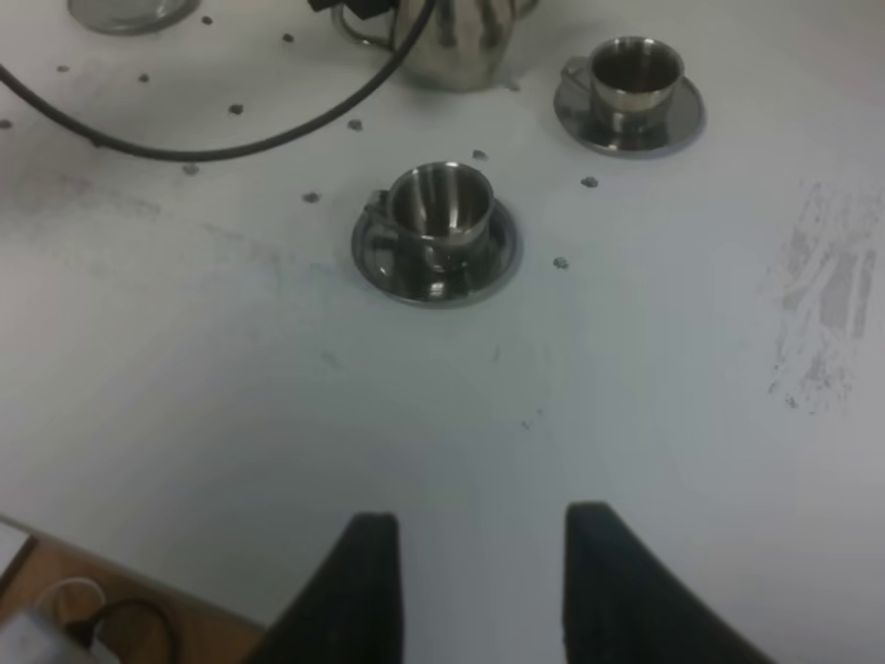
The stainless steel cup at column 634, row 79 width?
5.1 centimeters
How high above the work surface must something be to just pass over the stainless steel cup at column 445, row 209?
4.1 centimeters
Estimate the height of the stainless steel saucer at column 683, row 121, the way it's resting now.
2.6 centimeters
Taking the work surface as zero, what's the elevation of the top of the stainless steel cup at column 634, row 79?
4.0 centimeters
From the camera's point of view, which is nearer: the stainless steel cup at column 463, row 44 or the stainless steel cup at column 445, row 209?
The stainless steel cup at column 445, row 209
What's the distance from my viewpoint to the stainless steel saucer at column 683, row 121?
53.2 centimeters
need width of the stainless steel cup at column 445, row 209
5.8 centimeters
